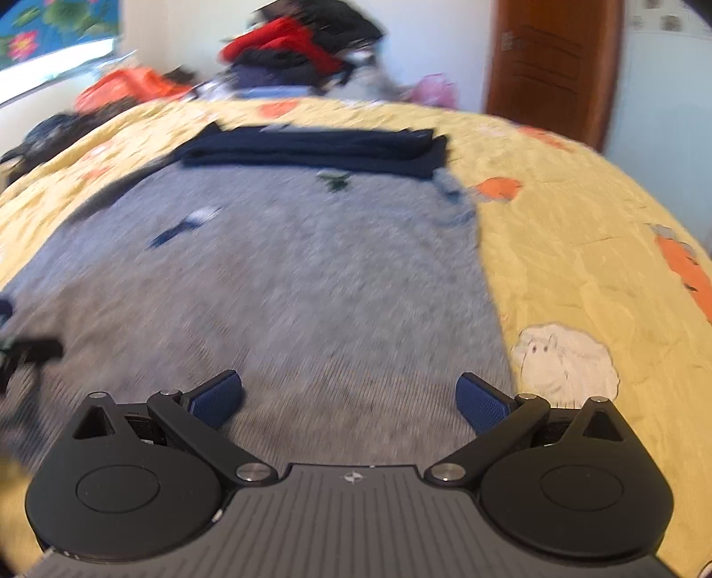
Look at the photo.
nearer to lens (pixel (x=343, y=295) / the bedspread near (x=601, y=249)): Pixel (x=343, y=295)
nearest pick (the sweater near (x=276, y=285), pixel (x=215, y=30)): The sweater near (x=276, y=285)
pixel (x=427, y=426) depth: 132 mm
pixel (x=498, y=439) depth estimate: 67 mm
